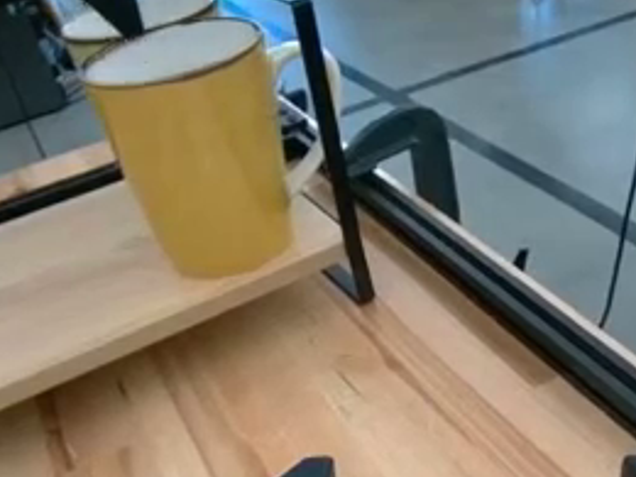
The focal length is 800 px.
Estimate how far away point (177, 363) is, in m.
0.47
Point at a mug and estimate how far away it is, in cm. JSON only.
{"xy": [182, 84], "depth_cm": 38.0}
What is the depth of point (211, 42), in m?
0.41
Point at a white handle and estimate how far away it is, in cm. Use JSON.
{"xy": [284, 52], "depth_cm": 41.8}
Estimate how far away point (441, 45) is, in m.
3.25
